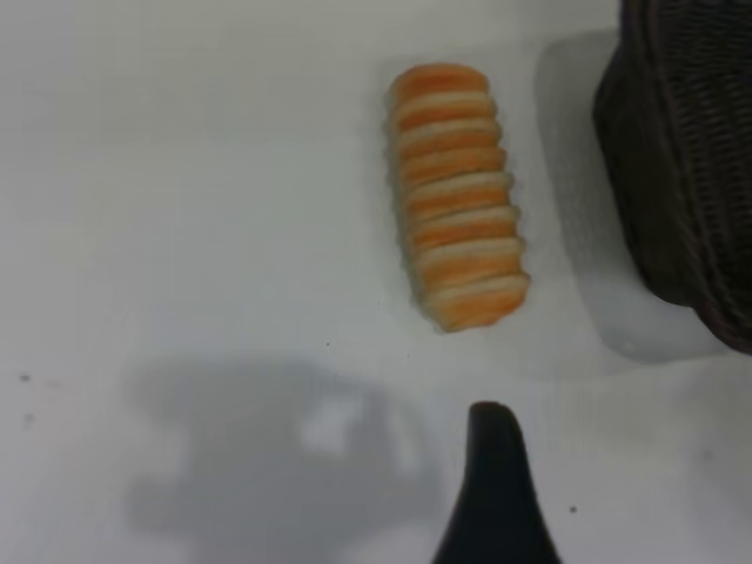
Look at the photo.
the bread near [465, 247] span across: 6.1 cm
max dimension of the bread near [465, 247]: 14.7 cm
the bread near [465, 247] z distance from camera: 37.8 cm
